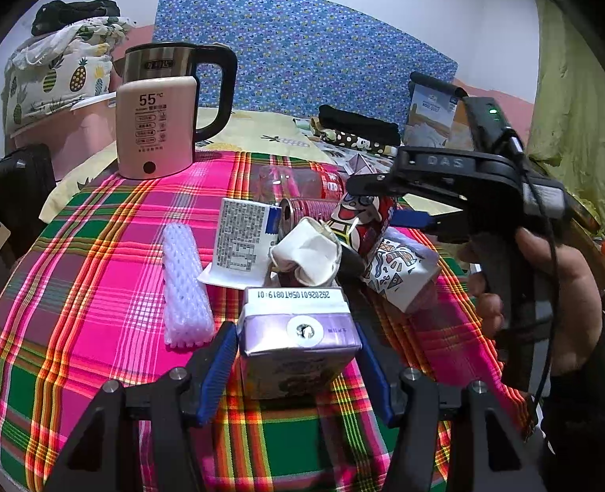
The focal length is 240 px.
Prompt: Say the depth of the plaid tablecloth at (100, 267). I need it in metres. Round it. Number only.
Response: 0.17

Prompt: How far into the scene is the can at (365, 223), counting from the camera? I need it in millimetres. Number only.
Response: 184

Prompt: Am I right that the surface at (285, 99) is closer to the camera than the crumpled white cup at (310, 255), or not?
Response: no

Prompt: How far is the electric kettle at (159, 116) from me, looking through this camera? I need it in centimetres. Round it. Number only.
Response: 27

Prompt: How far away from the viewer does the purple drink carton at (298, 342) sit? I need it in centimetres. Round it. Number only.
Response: 9

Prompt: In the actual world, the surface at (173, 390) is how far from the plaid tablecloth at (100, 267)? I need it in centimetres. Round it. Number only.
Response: 18

